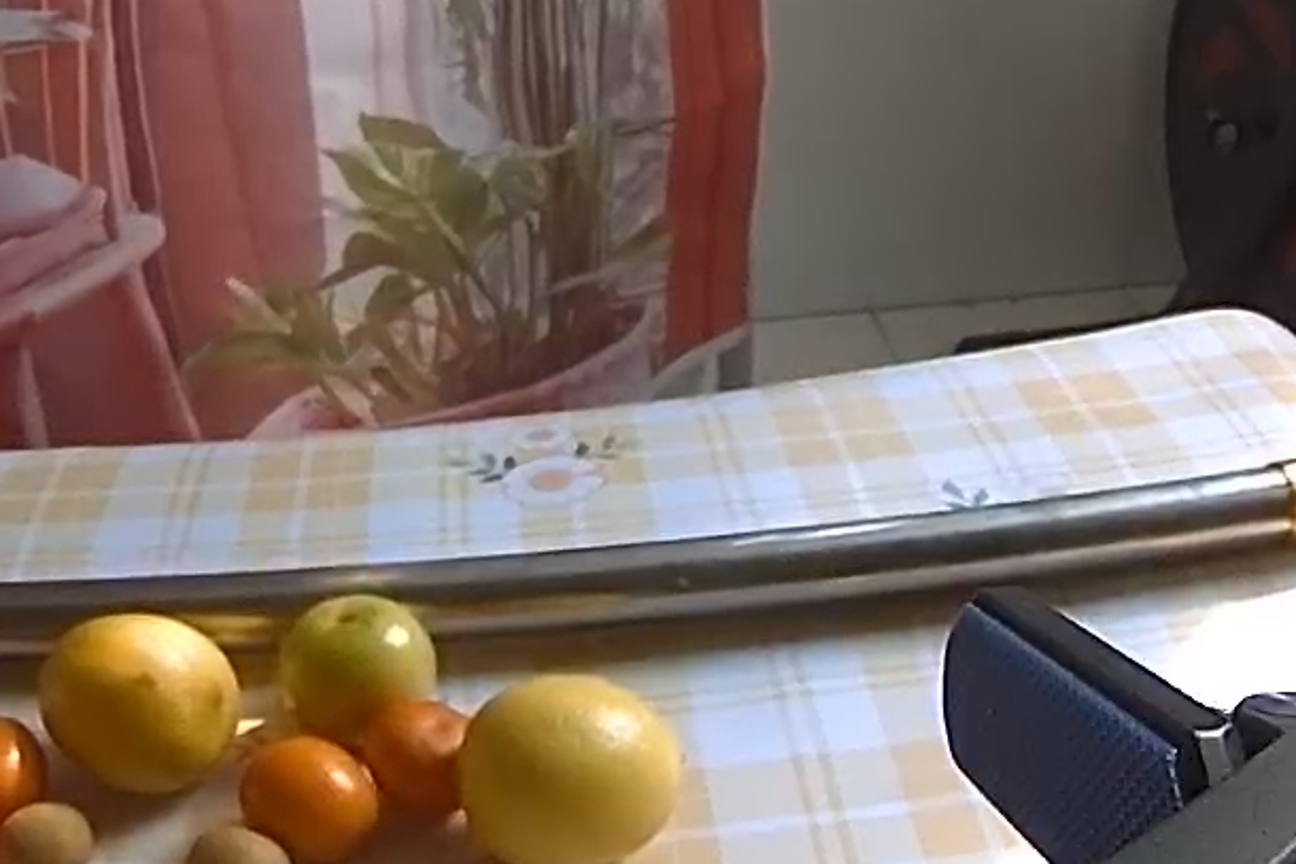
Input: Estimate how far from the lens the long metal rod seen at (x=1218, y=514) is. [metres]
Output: approximately 0.493 metres
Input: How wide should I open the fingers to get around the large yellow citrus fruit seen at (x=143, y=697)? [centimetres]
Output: approximately 5.9 centimetres
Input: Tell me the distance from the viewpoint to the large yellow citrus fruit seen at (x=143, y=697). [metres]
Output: approximately 0.438 metres
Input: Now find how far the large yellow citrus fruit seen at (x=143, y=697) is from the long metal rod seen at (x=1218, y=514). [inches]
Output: approximately 14.1 inches
